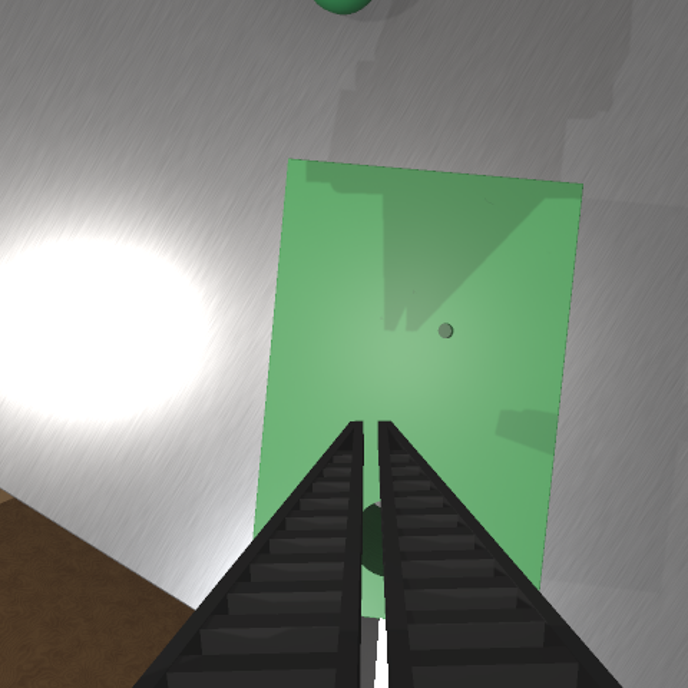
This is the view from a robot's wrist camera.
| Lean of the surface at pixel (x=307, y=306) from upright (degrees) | 90 |
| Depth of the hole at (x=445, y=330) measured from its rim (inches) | 0.4 |
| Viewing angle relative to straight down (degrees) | 6 |
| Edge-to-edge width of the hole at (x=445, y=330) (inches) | 0.2 |
